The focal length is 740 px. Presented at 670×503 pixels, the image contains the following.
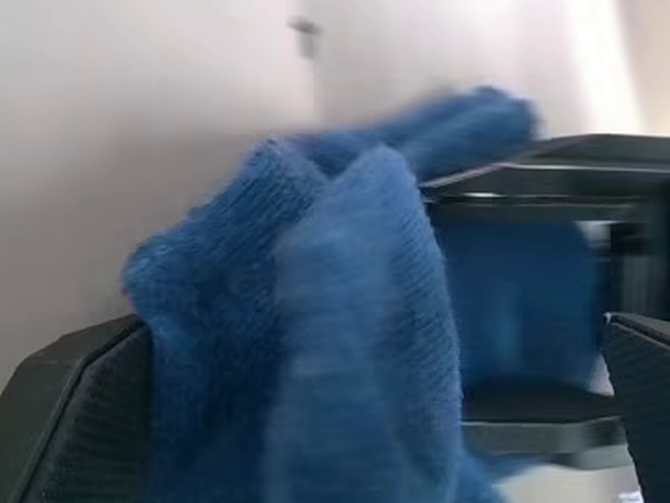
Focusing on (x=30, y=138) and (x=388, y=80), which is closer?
(x=30, y=138)

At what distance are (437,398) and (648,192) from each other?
92 mm

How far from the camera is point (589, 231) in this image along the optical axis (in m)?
0.164

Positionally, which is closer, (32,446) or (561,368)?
(32,446)

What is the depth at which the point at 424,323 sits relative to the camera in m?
0.097

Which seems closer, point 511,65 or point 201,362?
point 201,362

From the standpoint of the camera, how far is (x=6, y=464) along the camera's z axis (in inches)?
2.50

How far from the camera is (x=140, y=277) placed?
0.318ft

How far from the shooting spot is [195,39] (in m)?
0.129

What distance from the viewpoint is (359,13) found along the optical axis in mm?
174

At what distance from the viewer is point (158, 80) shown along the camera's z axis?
0.120 metres

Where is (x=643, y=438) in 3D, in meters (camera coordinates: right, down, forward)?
(0.039, 0.024, 0.091)

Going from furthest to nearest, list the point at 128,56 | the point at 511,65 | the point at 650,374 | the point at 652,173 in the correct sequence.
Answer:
the point at 511,65 > the point at 652,173 > the point at 128,56 > the point at 650,374

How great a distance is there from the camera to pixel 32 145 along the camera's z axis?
0.099 metres

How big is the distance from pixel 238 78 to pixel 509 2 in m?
0.149

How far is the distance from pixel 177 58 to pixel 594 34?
25.9cm

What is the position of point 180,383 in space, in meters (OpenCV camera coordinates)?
(-0.021, 0.018, 0.098)

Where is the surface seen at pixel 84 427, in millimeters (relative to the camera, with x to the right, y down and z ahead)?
(-25, 18, 72)

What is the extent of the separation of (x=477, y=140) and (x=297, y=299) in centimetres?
9.6

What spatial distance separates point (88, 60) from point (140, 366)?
0.160ft

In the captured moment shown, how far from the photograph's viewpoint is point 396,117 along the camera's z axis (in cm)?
17.6

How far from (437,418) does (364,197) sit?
0.032m

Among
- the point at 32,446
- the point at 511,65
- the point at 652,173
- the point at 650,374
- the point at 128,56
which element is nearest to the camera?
the point at 32,446
